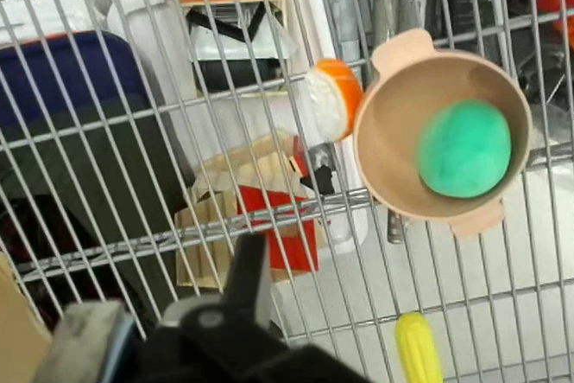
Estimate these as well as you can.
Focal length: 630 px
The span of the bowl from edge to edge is 12.5 centimeters.
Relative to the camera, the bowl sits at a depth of 45.0 centimeters.
